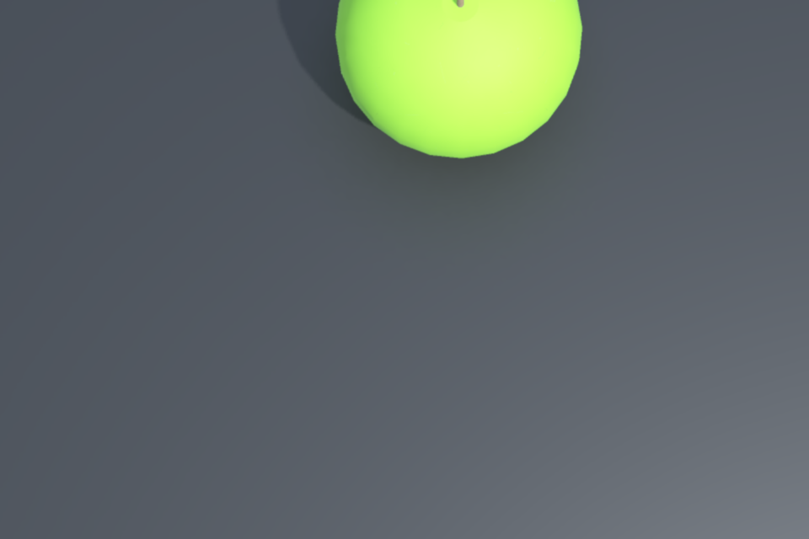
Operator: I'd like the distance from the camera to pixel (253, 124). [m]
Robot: Roughly 0.851 metres.
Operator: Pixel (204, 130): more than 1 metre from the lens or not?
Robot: no
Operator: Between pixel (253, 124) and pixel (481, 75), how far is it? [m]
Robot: Somewhere around 0.105 metres.
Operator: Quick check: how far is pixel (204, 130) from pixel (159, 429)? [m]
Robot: Approximately 0.106 metres.
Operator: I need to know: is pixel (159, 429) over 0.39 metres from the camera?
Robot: yes
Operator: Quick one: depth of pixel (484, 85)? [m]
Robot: Close to 0.782 metres.
